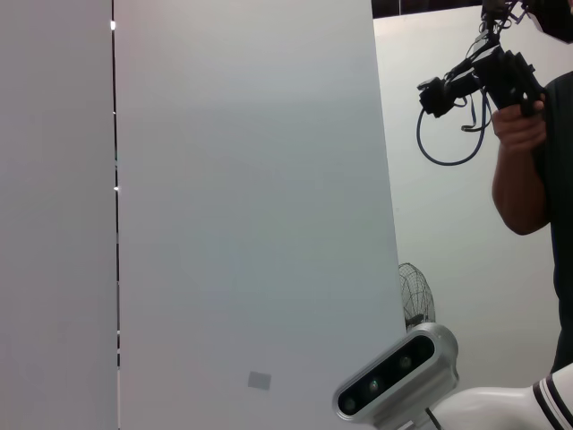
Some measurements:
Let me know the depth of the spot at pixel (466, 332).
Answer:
Its depth is about 103.9 inches.
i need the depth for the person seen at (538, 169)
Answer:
Its depth is about 31.4 inches.
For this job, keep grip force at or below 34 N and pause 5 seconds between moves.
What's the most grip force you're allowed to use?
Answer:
34 N
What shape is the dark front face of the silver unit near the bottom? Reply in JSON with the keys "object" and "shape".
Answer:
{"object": "dark front face of silver unit", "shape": "elongated with rounded ends"}
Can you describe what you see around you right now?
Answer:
Most of my view is filled by large, pale grey panels with a narrow dark gap between two of them. On the right, someone in dark clothing is holding up a black device with cables. A silver unit with a dark, lens-covered front sits near the bottom, and there's a wire-caged fan behind it.
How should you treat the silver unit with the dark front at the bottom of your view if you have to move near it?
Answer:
Avoid bumping it or touching its lenses, as they could get scratched or smudged.
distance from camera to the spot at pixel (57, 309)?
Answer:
That's 26.8 inches.
